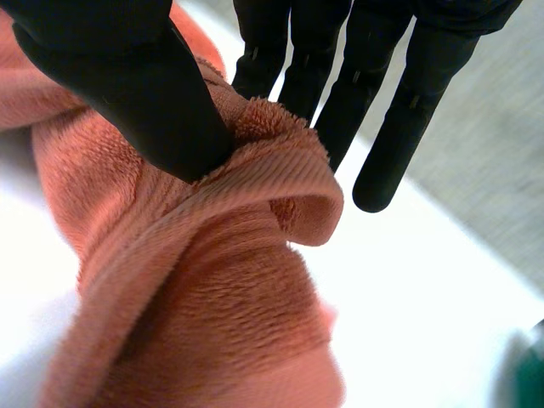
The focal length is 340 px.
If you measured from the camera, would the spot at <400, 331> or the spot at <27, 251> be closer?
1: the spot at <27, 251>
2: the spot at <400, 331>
1
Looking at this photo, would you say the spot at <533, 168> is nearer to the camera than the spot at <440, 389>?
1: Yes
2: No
2
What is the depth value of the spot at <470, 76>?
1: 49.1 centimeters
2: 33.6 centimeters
1
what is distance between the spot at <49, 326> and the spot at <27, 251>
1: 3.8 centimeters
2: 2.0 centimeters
1
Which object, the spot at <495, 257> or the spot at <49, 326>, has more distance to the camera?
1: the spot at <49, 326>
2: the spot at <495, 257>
2
